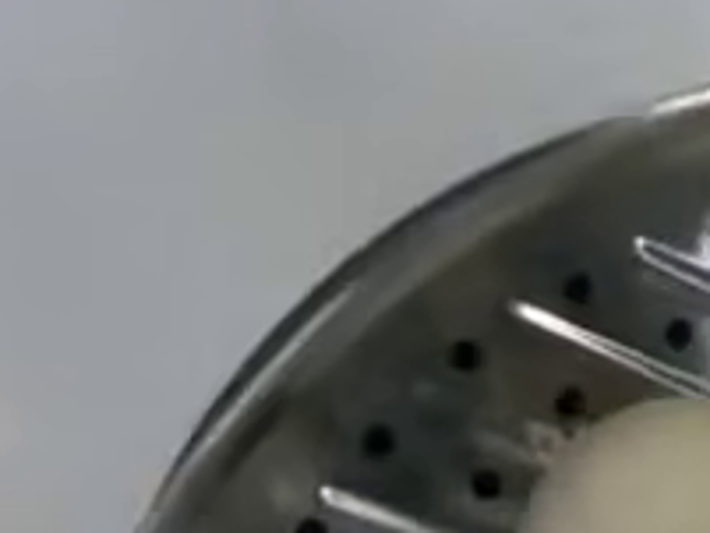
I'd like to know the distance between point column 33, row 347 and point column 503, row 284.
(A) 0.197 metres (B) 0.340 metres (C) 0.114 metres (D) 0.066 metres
A
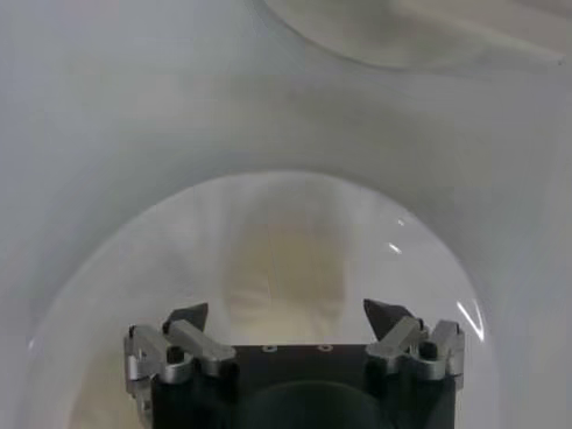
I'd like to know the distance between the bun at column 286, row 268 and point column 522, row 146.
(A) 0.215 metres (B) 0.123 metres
A
